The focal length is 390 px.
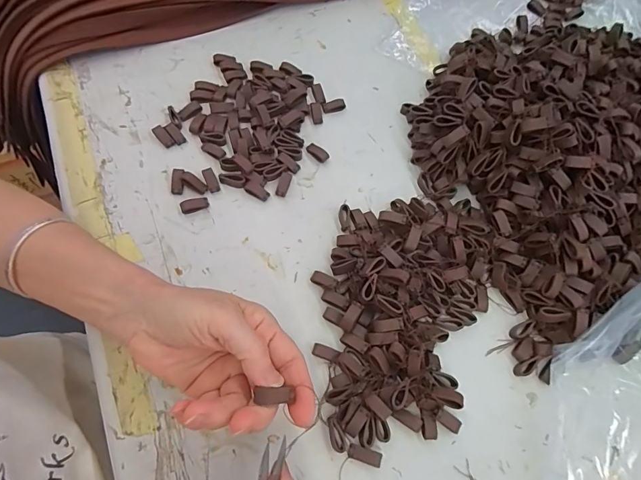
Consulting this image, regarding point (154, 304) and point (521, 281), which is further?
point (521, 281)

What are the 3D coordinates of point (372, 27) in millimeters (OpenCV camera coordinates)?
(60, -247, 449)

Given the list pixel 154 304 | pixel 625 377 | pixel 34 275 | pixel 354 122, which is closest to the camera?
pixel 154 304

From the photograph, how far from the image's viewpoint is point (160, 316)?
0.23 m

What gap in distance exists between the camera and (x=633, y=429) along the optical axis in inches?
11.66

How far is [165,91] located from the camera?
0.39 meters

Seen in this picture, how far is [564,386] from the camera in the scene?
0.995ft

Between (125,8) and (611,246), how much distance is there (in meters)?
0.51

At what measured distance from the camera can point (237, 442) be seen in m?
0.28

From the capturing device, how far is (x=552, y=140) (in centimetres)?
32.9

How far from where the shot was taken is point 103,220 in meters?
0.33

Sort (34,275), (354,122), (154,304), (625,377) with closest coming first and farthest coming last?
1. (154,304)
2. (34,275)
3. (625,377)
4. (354,122)

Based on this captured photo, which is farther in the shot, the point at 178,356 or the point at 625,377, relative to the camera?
the point at 625,377

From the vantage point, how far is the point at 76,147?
35.3 cm

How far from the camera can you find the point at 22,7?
14.63 inches

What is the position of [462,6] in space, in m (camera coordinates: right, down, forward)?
(0.173, -0.285, 0.469)

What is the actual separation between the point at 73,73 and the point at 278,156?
225 mm

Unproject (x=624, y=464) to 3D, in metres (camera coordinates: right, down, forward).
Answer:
(0.227, 0.168, 0.288)

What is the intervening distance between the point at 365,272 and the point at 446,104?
0.18 metres

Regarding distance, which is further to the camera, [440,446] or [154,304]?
[440,446]

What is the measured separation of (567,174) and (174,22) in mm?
416

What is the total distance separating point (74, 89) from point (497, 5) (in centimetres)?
49.2

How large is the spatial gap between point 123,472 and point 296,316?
0.515 feet
